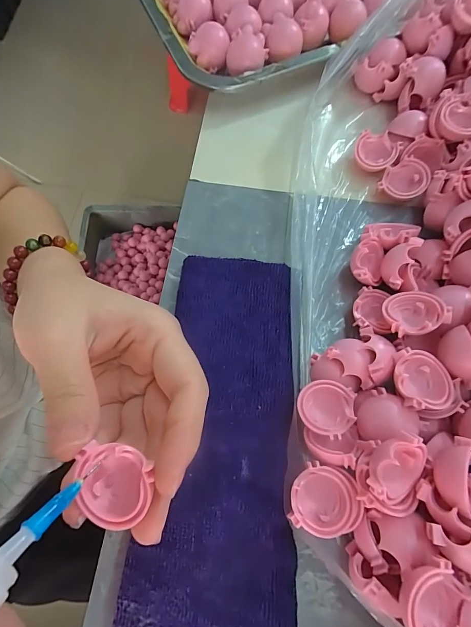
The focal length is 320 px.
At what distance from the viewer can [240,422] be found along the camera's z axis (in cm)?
17.2

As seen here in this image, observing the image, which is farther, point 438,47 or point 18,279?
point 438,47

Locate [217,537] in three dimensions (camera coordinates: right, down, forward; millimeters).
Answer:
(-9, 112, 150)

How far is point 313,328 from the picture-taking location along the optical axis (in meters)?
0.20

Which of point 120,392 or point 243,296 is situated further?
point 243,296

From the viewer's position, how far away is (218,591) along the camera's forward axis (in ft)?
0.47

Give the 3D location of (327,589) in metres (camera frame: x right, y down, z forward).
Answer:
(0.046, 0.138, 0.151)

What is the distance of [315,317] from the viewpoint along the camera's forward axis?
20.3 cm

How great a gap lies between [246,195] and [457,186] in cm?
13.1

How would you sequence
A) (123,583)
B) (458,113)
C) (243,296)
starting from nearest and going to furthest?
(123,583) < (243,296) < (458,113)

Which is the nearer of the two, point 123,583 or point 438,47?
point 123,583

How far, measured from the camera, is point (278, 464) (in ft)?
0.53

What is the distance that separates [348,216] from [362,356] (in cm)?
11.1

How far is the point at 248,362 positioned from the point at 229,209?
4.50 inches

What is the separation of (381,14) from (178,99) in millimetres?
1209

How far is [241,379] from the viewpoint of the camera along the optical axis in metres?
0.18

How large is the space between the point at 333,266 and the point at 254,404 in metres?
0.11

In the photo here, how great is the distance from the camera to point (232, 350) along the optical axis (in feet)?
0.62

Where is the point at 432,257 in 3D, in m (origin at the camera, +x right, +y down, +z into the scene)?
(0.121, -0.034, 0.202)

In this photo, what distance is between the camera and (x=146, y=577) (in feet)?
0.47

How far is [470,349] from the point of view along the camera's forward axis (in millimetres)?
158

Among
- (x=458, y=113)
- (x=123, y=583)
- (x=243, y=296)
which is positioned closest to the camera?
(x=123, y=583)

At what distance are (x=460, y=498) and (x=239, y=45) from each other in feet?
1.06
